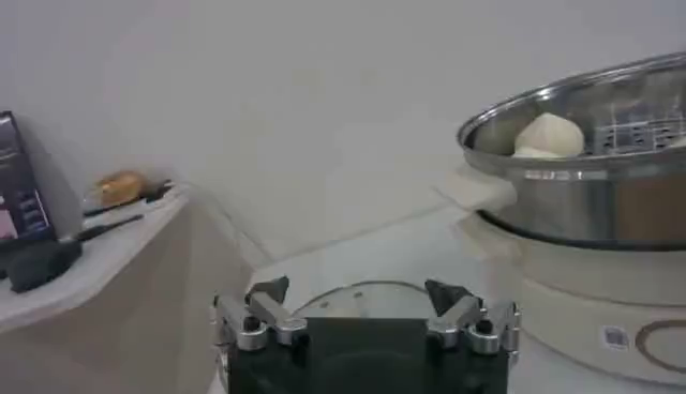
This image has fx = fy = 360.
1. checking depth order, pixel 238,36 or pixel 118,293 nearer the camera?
pixel 238,36
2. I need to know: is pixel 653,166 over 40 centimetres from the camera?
no
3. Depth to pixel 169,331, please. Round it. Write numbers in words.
eighty centimetres
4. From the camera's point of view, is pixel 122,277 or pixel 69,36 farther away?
pixel 122,277
